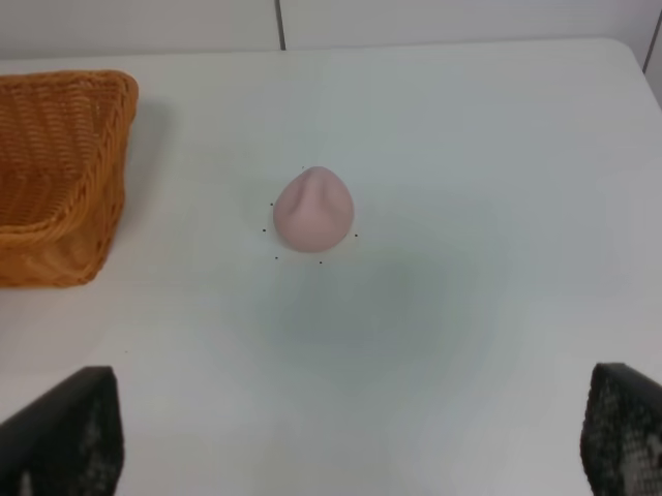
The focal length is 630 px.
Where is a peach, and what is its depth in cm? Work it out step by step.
Pixel: (312, 210)
Edge pixels: (284, 242), (343, 183)
Size in pixels = √((343 - 284)² + (242 - 183)²) = 83 px
True size ≈ 6.8 cm
Distance = focal length · true size / size in pixels = 630 · 6.8 / 83 = 51.6 cm
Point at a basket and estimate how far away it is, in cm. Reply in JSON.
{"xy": [57, 171], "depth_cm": 55.8}
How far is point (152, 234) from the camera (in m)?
0.507
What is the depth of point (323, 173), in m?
0.505
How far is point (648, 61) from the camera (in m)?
0.714
